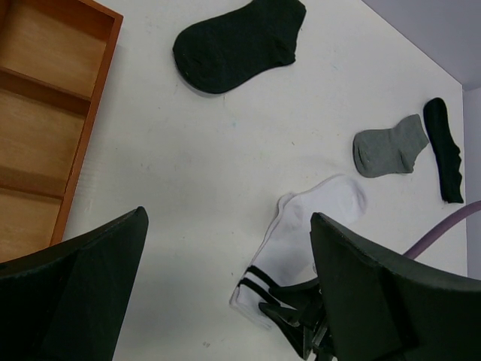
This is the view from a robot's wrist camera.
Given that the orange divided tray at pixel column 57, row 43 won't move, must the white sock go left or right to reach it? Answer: Left
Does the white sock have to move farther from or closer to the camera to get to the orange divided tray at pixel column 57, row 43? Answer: Closer
